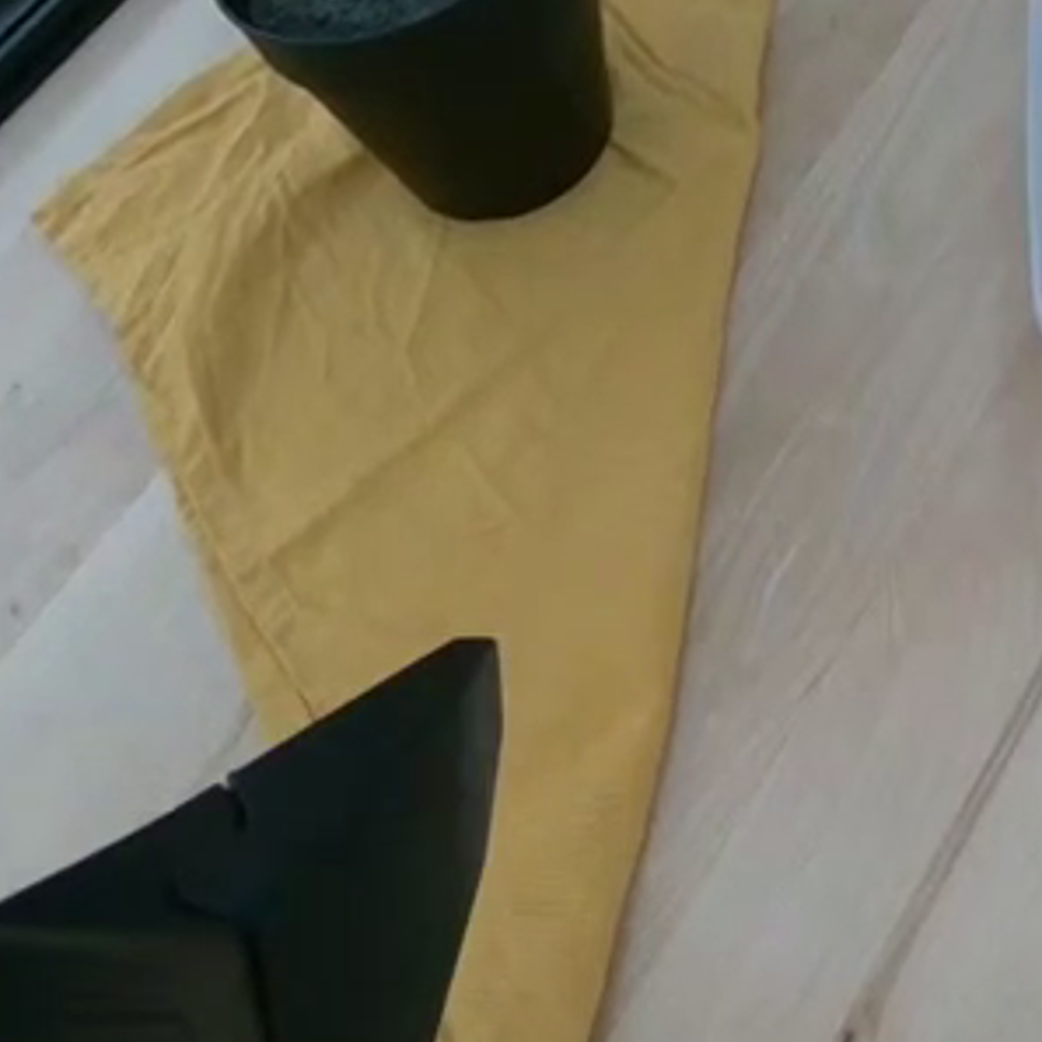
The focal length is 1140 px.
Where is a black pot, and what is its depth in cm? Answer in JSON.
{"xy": [463, 89], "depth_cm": 33.2}
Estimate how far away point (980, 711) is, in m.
0.284
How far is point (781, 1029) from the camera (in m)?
0.261
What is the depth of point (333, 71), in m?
0.320
